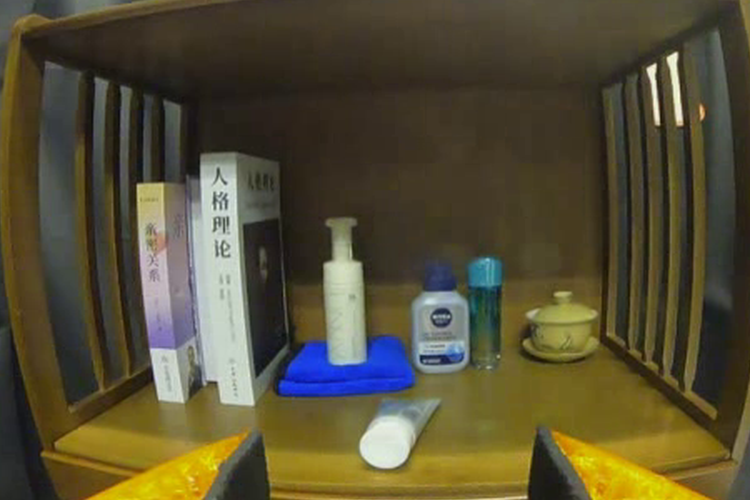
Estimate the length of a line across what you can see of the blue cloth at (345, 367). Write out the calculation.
Real size ~ 12.6 cm
Edges: (286, 372), (409, 362)
Size in pixels = sqrt((409 - 286)**2 + (372 - 362)**2) = 123 px
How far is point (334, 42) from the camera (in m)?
0.450
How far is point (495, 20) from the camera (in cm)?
40.1
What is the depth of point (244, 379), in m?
0.469
